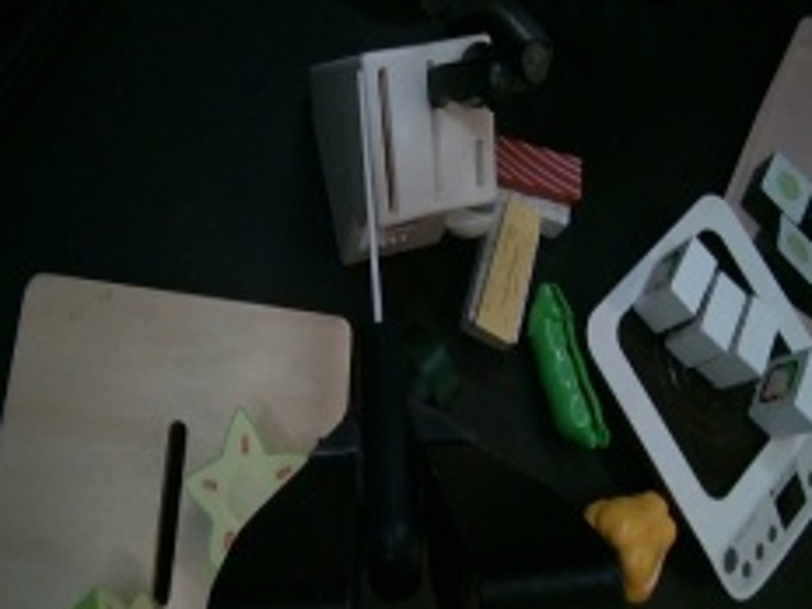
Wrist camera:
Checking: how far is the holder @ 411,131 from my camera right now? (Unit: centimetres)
26.4
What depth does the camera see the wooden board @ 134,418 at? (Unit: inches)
9.0
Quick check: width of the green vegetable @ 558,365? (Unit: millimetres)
33
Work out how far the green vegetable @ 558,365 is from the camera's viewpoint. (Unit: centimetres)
34.9
